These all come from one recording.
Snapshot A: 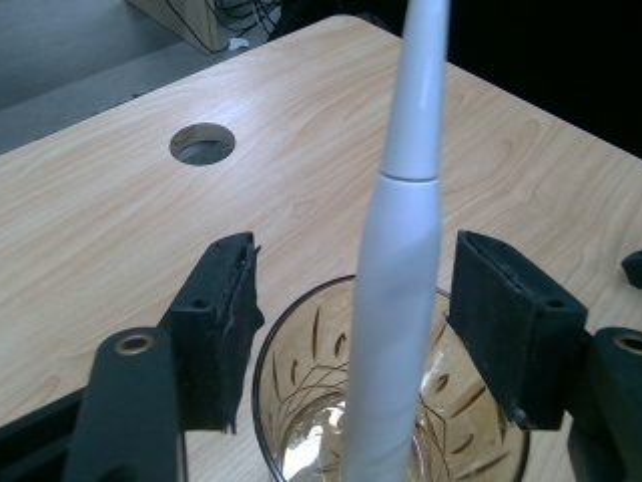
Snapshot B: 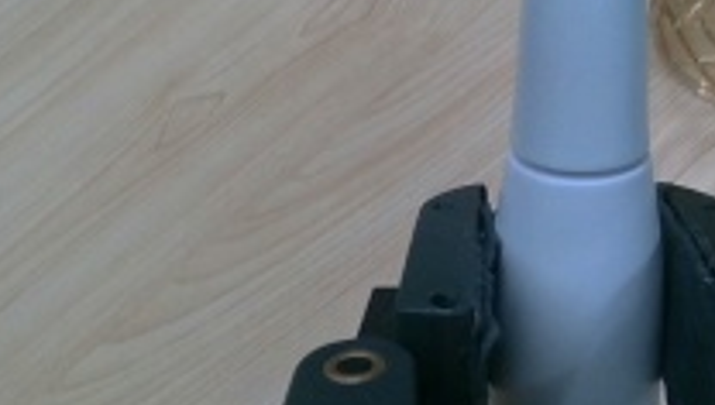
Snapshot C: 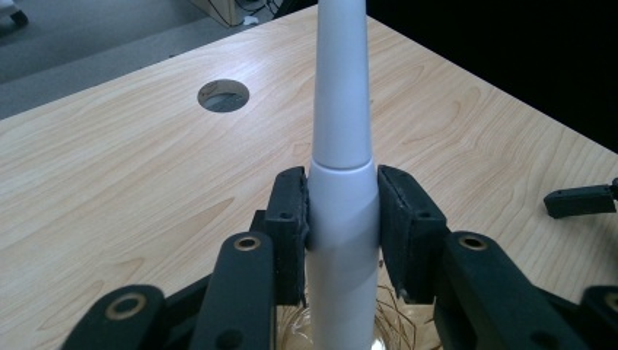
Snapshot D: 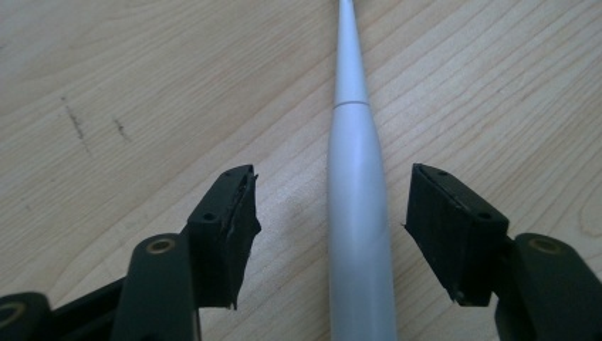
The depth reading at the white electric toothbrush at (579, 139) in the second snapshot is 8.3 cm.
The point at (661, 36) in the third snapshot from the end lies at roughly 24.2 cm from the camera.
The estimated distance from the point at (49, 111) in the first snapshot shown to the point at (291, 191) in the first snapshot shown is 131.3 cm.
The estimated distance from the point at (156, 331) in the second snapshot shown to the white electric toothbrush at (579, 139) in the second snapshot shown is 21.3 cm.
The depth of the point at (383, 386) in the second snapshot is 6.9 cm.
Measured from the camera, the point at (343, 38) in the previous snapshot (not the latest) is 7.9 cm away.
